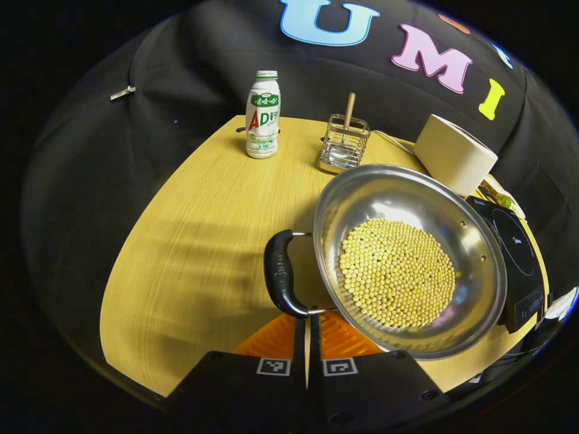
* **closer one (pixel (294, 210), the wooden table @ (205, 241)):** The wooden table @ (205, 241)
* **depth to the white drink bottle @ (262, 114):** 293 millimetres
* **farther item, pixel (193, 301) vs pixel (321, 314):** Pixel (193, 301)
* **camera depth of the steel pot @ (464, 241):** 210 millimetres
* **pixel (301, 320) camera depth:** 113 millimetres
* **Euclidean distance the steel pot @ (464, 241) to the white drink bottle @ (262, 114):** 412 millimetres
* **pixel (455, 211)–the wooden table @ (205, 241) distance:** 371 millimetres
